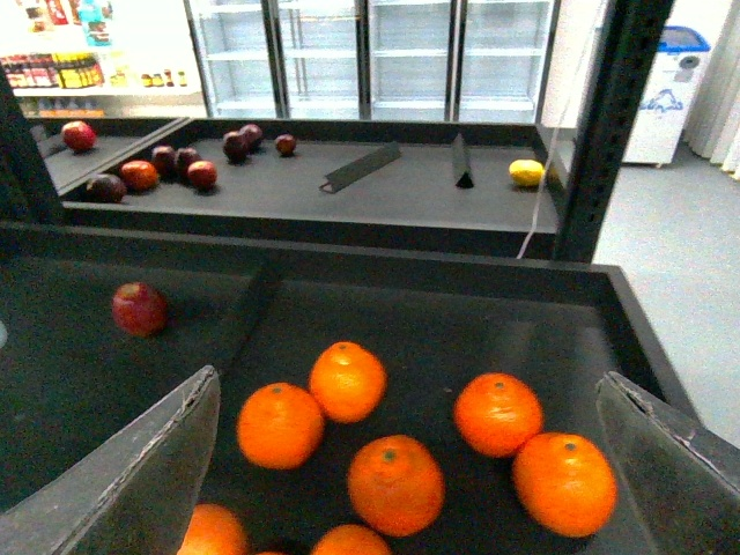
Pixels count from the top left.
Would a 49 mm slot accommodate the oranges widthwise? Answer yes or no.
No
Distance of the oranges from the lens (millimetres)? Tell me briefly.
About 417 mm.
